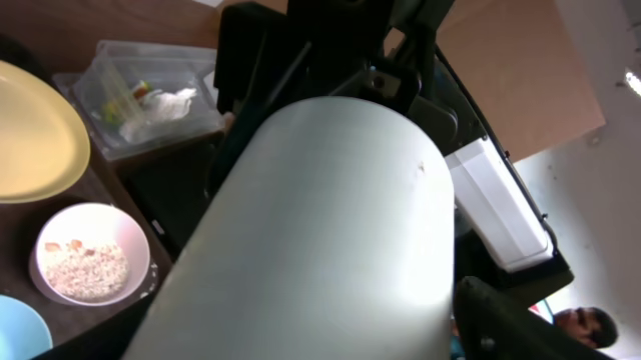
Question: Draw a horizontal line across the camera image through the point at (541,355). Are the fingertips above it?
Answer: Yes.

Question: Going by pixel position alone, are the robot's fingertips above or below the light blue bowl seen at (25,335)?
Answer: The robot's fingertips appear above the light blue bowl seen at (25,335) in the shot.

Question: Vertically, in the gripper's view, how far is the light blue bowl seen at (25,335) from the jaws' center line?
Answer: The light blue bowl seen at (25,335) is 18.9 cm down.

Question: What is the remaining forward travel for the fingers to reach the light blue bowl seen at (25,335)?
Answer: 13.4 cm.

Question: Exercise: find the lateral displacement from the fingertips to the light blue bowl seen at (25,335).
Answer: About 27.5 cm to the left.

